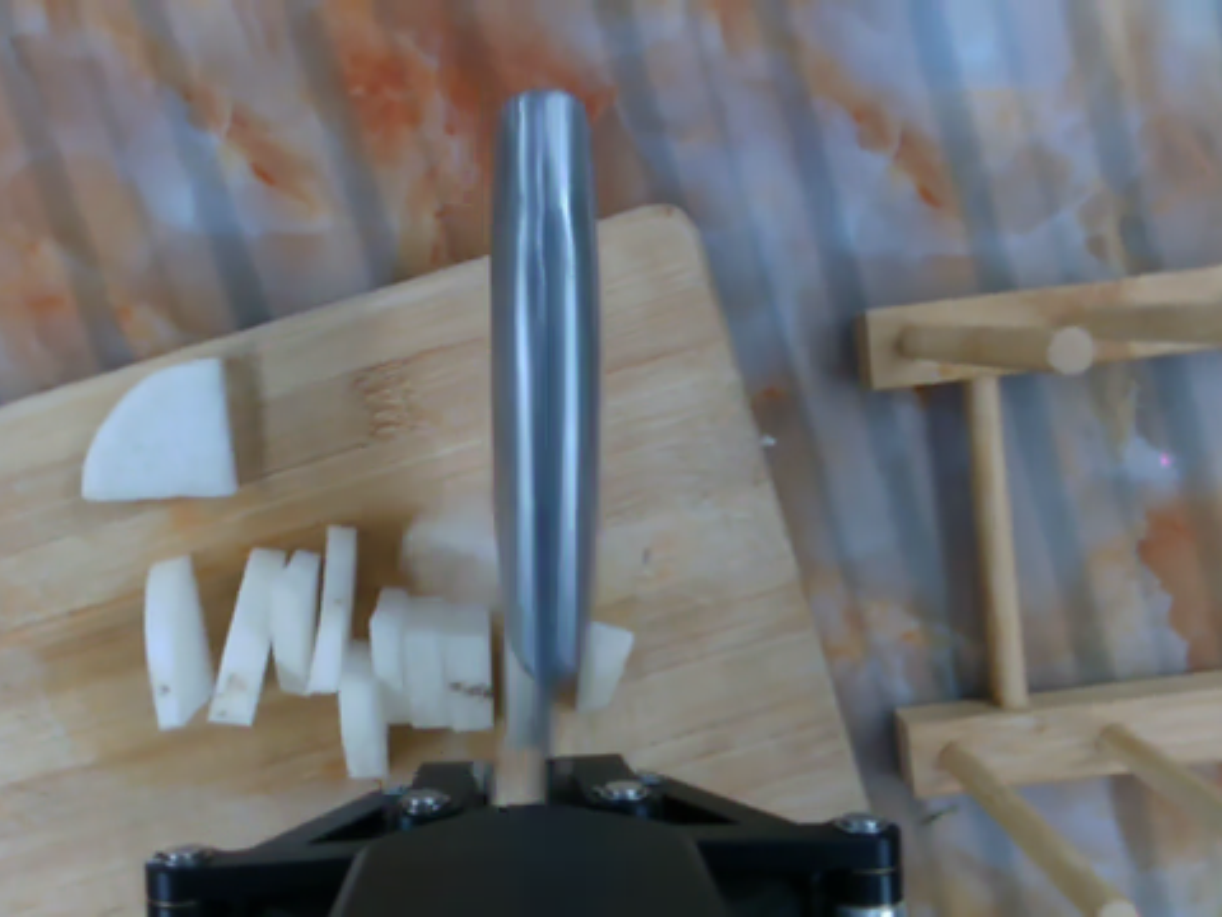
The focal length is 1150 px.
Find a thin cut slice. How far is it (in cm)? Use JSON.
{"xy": [159, 457], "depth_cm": 30.1}
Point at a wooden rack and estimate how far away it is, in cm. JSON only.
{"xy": [1139, 727], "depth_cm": 31.7}
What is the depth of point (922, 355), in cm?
29.4
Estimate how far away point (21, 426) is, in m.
0.308
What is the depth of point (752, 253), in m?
0.319
